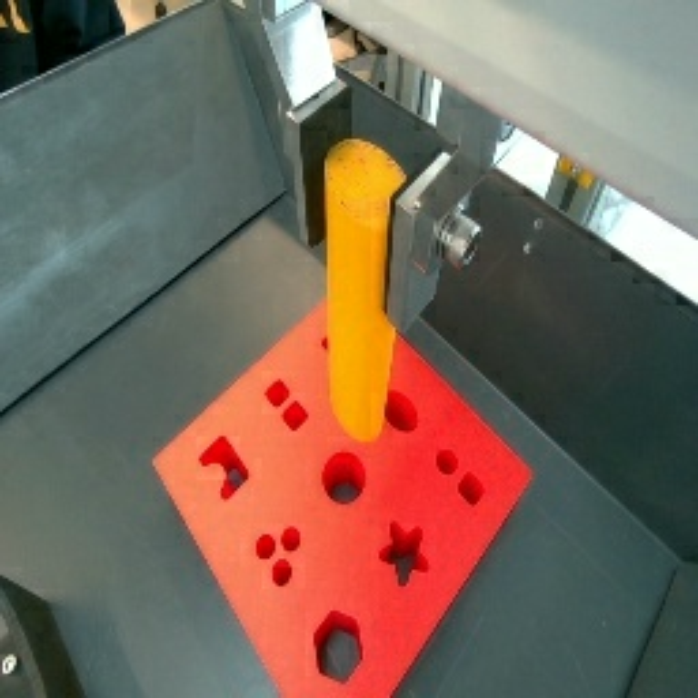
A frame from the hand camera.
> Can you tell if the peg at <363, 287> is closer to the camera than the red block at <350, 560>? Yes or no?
Yes
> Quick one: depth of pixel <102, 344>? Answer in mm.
484 mm
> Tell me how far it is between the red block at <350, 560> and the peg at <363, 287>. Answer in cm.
22.8 cm
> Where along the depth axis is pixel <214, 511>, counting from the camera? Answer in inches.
13.5 in
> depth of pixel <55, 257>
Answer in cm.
46.5 cm
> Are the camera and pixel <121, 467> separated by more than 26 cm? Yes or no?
Yes
